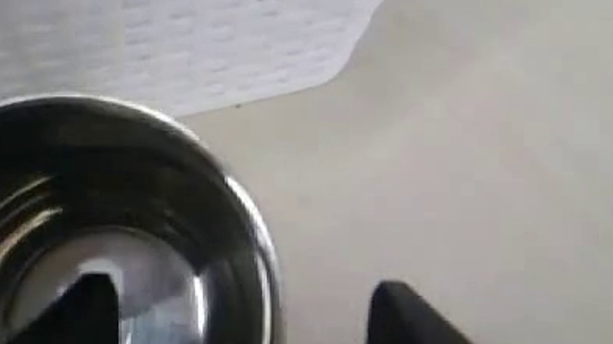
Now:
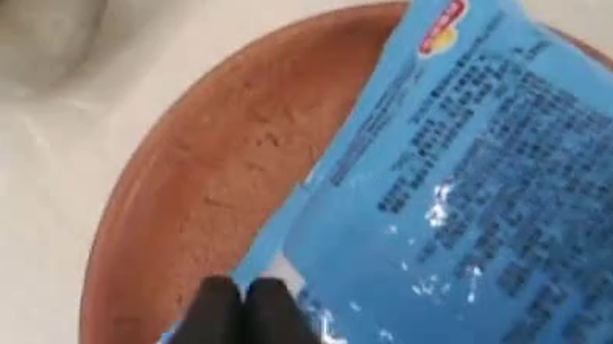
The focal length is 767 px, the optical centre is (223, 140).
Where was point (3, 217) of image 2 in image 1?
out of view
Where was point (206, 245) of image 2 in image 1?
out of view
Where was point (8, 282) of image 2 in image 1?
out of view
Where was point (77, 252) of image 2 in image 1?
out of view
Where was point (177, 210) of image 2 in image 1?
out of view
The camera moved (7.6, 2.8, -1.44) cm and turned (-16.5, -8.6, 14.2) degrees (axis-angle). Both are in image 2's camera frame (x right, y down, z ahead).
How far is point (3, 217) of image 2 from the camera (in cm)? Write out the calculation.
In image 1: out of view, so can't triangulate
Depth by eye ≈ 20.2 cm
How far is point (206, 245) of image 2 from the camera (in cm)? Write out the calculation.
In image 1: out of view, so can't triangulate
Depth by eye ≈ 18.4 cm
